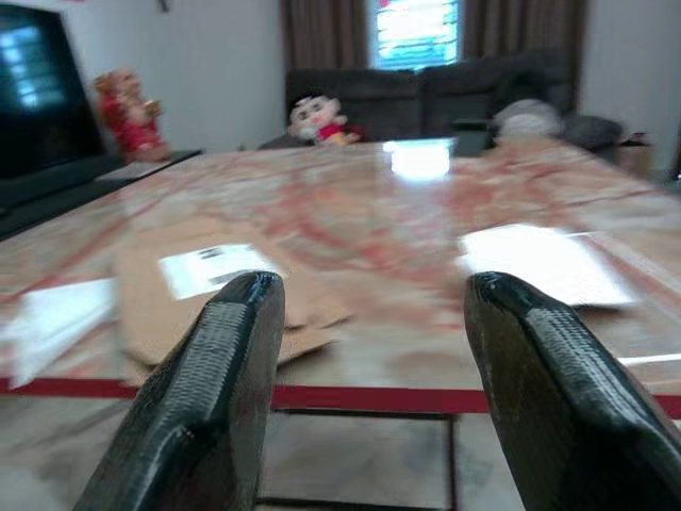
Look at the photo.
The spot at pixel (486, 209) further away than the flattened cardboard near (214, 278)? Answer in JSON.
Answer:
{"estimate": true}
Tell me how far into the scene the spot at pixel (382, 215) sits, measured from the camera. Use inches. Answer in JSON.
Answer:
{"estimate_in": 21.3}
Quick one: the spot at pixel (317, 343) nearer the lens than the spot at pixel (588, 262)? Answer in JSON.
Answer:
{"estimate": true}
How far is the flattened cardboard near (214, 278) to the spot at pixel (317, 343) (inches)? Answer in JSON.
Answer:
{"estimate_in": 5.4}
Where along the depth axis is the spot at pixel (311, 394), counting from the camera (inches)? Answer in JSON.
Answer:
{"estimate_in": 10.4}
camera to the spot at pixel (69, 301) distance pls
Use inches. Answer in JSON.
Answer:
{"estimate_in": 14.8}
